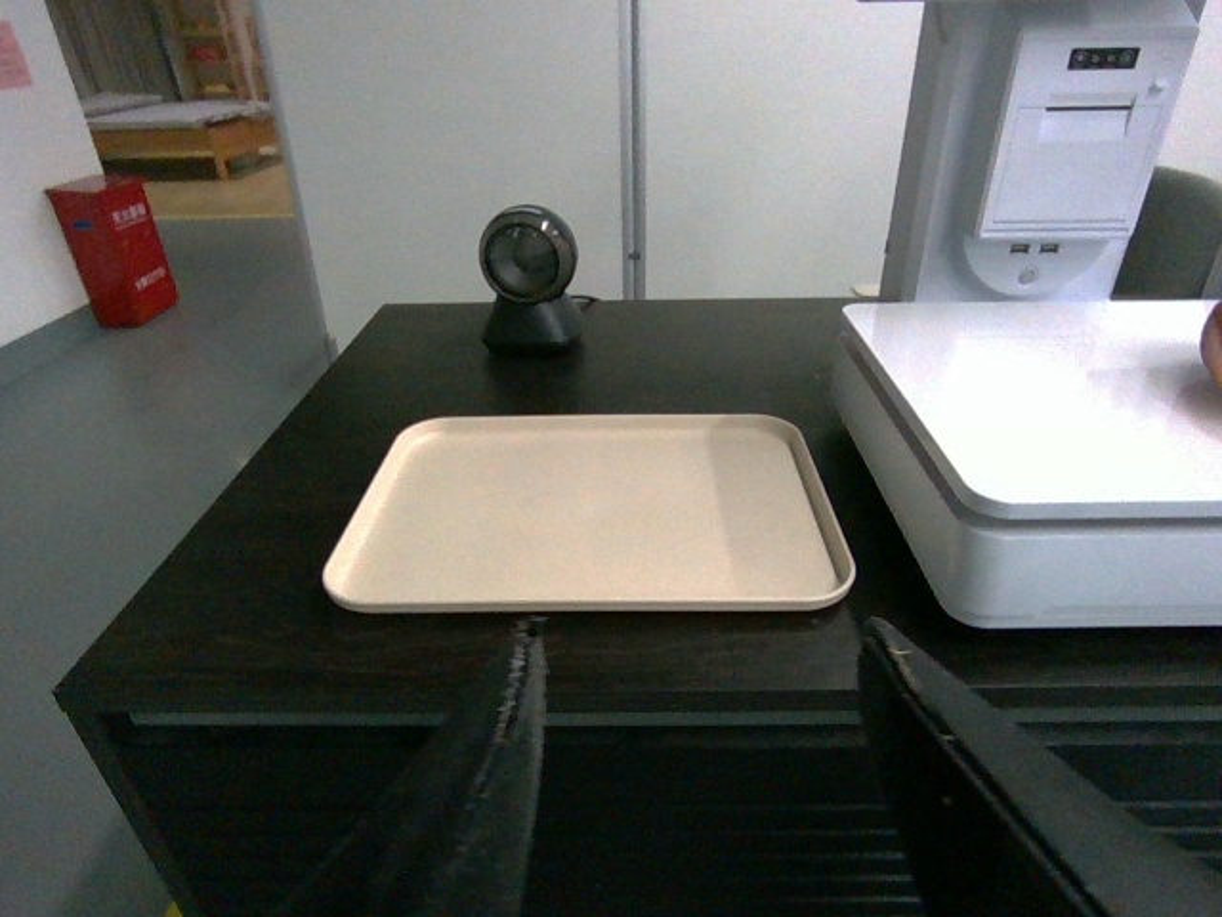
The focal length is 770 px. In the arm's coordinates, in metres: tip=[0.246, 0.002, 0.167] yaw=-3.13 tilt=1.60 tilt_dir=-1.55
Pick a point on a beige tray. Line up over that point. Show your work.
Beige tray: at (652, 511)
Spot straight below the gripper: below the picture
Gap right in the picture ≈ 0.007 m
Gap up in the picture ≈ 0.354 m
Picture right, in the arm's axes = (cos(yaw), sin(yaw)) = (cos(-3.13), sin(-3.13)) = (-1.000, -0.012)
Picture up, in the arm's axes = (-sin(yaw), cos(yaw)) = (0.012, -1.000)
Move = gap right × picture right + gap up × picture up = 0.007 × (-1.000, -0.012) + 0.354 × (0.012, -1.000) = (-0.003, -0.354) m
Target = tip + move = (0.246, 0.002) + (-0.003, -0.354) = (0.243, -0.352) m
Distance to move = √((-0.003)² + (-0.354)²) = 0.354 m
Lined up to begin with (within 0.02 m)? 0.354 ≥ 0.02, so no
